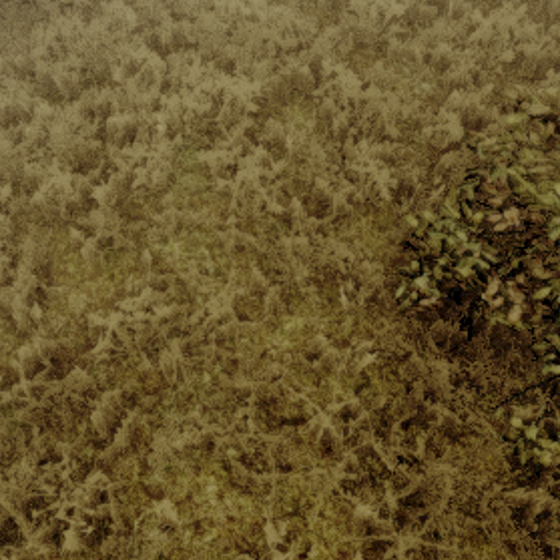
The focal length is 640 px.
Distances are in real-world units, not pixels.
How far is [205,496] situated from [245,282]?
1609 mm

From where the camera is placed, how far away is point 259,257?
5.49 metres

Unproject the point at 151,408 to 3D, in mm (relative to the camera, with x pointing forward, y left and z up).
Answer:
(4973, 989, -922)

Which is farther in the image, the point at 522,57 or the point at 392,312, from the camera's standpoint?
the point at 522,57

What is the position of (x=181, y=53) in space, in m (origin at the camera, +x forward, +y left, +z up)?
(6.13, 0.98, 2.29)

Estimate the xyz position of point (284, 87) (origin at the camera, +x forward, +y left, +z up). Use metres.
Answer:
(6.10, -0.03, 1.89)

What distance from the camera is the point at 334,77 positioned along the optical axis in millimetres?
6300

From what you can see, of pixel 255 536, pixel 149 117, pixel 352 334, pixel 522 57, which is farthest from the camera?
pixel 522 57

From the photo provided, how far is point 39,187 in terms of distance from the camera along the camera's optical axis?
207 inches

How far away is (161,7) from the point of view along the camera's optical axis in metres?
6.10

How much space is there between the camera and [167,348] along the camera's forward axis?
503 centimetres

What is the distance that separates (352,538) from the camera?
424 centimetres

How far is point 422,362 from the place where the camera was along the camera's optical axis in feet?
15.7

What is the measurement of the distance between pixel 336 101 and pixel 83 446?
3.79 meters

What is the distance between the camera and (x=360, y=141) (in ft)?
18.2

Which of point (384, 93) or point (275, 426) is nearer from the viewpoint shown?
point (275, 426)

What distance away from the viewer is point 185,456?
4852mm

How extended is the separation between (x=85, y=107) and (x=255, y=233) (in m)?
2.08

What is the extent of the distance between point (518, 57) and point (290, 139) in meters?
2.42

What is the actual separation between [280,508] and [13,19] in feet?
18.1

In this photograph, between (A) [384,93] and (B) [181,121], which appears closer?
(A) [384,93]

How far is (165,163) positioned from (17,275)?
1541 mm

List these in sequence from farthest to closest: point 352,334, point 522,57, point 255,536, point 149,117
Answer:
point 522,57 → point 149,117 → point 352,334 → point 255,536
